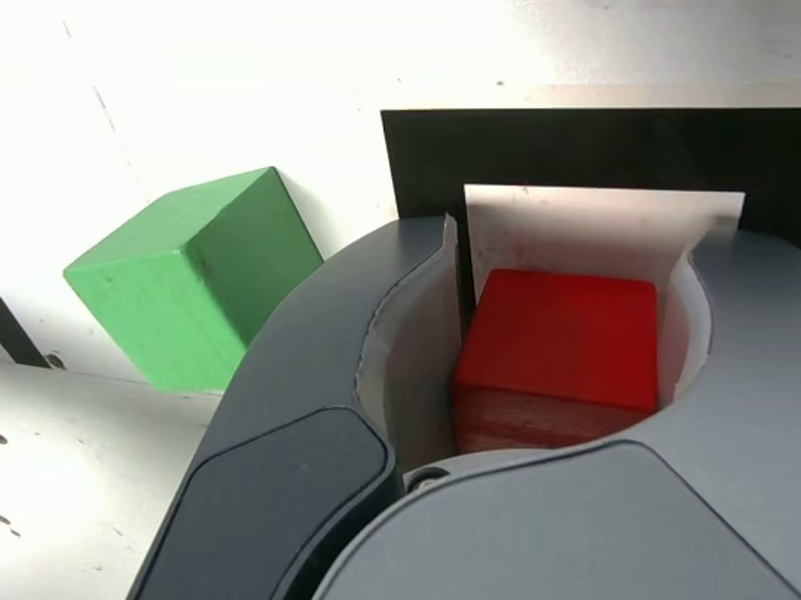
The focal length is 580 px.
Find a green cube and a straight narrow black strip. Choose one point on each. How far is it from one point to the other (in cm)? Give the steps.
Green cube: at (196, 276), depth ≈ 12.3 cm
Straight narrow black strip: at (11, 321), depth ≈ 22.8 cm
Difference across the image ≈ 12.2 cm
Depth difference = 22.8 - 12.3 = 10.5 cm
Straight-line distance = √(difference across the image² + depth difference²) = √(12.2² + 10.5²) = 16.1 cm
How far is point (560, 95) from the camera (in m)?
0.121
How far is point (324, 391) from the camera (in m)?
0.078
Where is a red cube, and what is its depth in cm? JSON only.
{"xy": [565, 351], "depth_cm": 12.3}
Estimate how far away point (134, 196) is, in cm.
17.0
